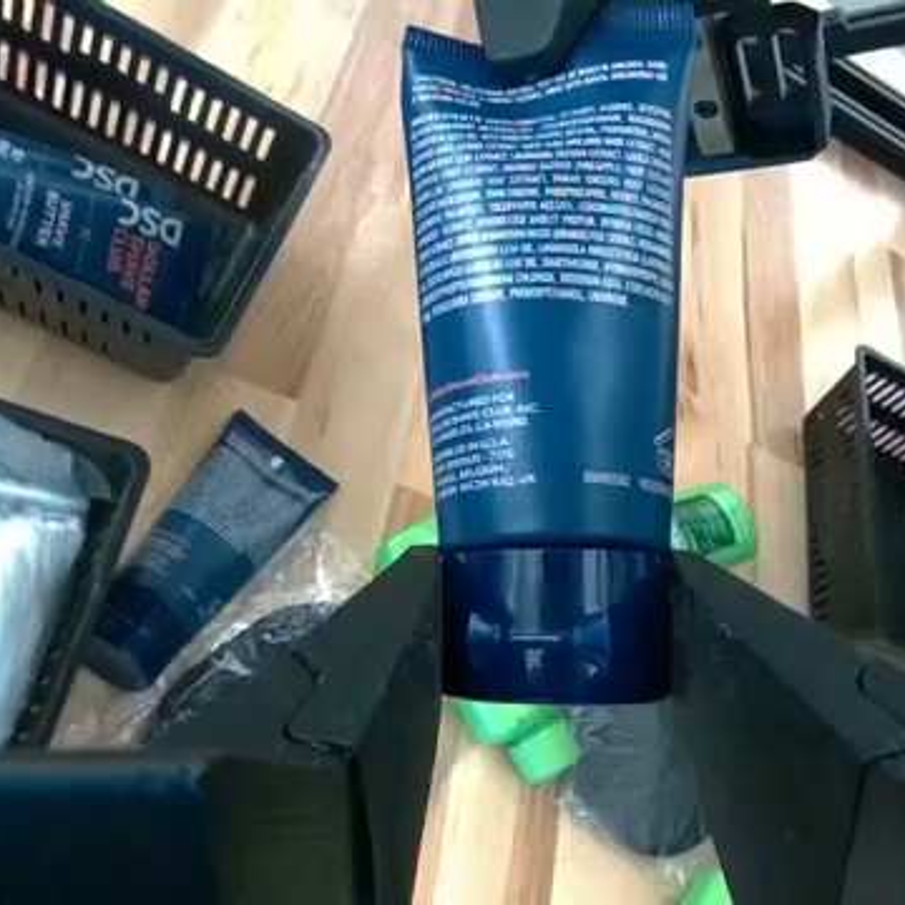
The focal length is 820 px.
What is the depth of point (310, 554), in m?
0.289
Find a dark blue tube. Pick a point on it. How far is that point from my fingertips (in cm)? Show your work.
Where the fingertips would meet: pixel (553, 602), depth: about 11.0 cm
Dark blue tube: pixel (541, 159), depth: about 10.6 cm
Ahead = object depth - fingertip depth = 10.6 - 11.0 = -0.4 cm
Right of the fingertips: about -0.2 cm
Down from the fingertips: about -5.8 cm
Straight-line distance = sqrt(ahead^2 + right^2 + down^2) = sqrt((-0.4)^2 + (-0.2)^2 + (-5.8)^2) = 5.8 cm
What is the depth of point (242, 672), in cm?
25.7
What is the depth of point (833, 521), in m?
0.388
